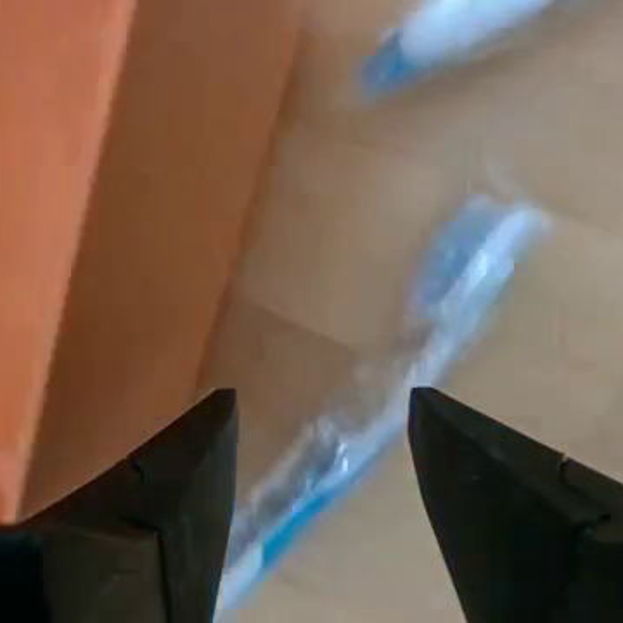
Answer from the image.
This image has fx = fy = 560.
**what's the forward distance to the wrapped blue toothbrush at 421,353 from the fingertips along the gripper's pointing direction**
0.03 m

